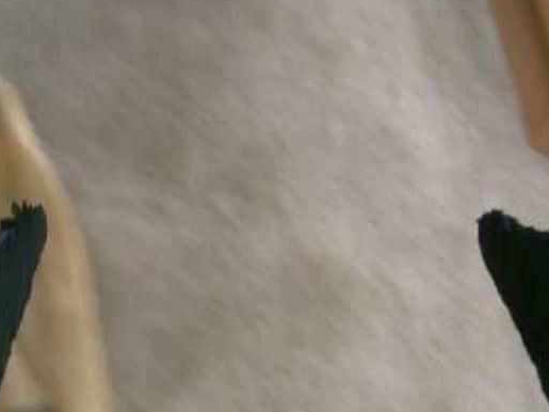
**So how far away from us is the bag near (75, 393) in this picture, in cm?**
19.3 centimetres

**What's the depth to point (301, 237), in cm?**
35.9 centimetres

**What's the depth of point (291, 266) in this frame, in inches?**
13.5 inches

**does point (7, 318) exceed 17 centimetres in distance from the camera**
no

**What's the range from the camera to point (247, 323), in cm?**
30.6 centimetres

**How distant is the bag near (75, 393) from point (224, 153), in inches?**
6.7 inches

